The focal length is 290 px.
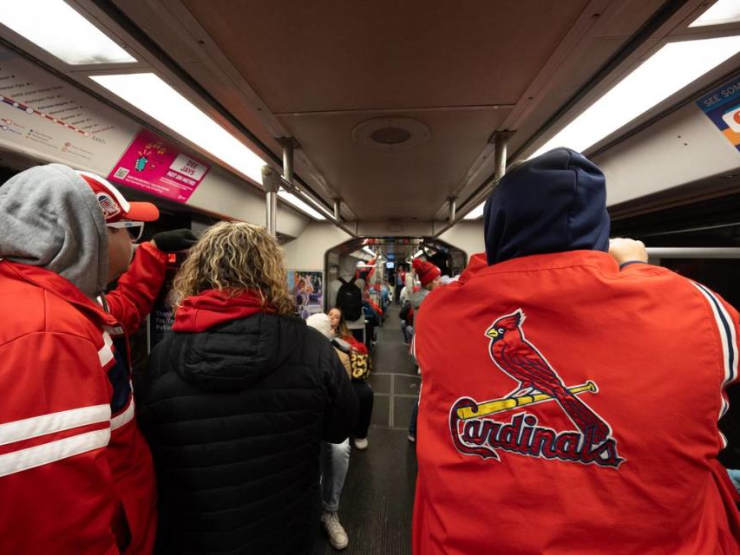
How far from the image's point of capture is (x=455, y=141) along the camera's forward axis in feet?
6.83

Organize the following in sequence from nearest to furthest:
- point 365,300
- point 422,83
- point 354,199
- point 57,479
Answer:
point 57,479 → point 422,83 → point 354,199 → point 365,300

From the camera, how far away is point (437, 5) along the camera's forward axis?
96 cm

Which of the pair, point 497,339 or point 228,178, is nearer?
point 497,339

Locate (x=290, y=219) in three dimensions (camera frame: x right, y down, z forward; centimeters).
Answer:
(-144, -103, 508)

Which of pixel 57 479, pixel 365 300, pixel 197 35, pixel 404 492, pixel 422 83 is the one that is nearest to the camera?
pixel 57 479

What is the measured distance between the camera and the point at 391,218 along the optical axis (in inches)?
210

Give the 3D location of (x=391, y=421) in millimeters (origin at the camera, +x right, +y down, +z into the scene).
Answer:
(295, 2042, 4078)

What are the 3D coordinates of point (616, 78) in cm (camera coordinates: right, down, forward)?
(111, -90, 135)

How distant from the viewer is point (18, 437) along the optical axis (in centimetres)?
61

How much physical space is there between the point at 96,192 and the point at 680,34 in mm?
2192

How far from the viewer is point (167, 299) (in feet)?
5.83

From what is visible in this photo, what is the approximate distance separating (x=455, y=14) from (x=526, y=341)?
1.10 m

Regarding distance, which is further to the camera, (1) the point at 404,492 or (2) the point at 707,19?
(1) the point at 404,492

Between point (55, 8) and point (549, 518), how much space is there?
2.19 meters

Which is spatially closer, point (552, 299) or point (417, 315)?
point (552, 299)

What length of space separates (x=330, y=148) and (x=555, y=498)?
7.41 ft

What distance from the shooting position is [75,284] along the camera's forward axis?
866 mm

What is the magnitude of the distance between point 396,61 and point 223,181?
257 centimetres

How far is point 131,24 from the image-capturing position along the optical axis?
3.44ft

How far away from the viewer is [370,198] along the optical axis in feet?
12.6

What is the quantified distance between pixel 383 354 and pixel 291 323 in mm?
6464

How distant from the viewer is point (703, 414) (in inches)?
26.1
